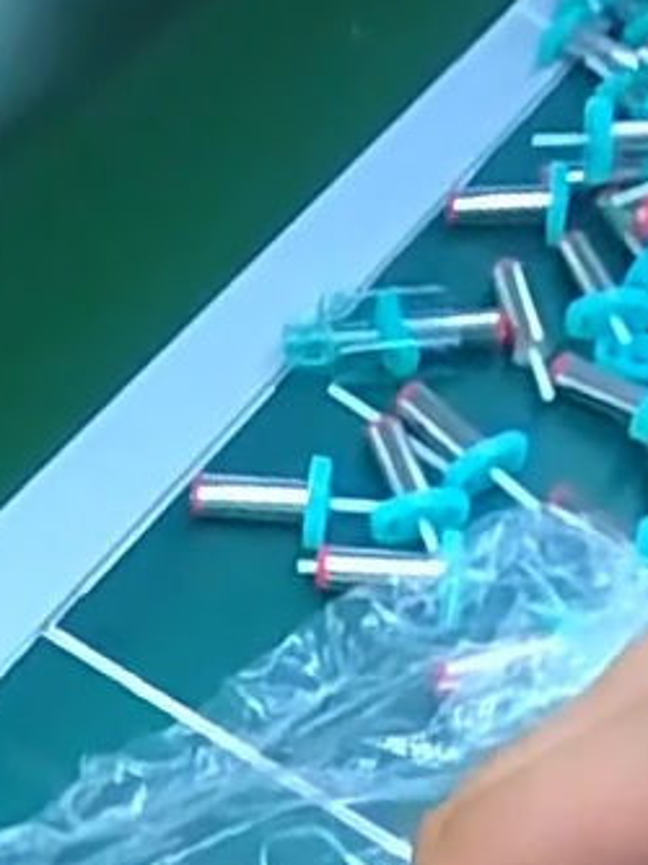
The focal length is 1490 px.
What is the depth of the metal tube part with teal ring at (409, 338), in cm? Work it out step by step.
Opposite edges: (282, 333), (510, 333)
Real span ≈ 8.1 cm
Apparent span = 510 − 282 = 228 px
Distance from the camera = focal length × real span ÷ apparent span = 1490 × 8.1 ÷ 228 = 52.9 cm
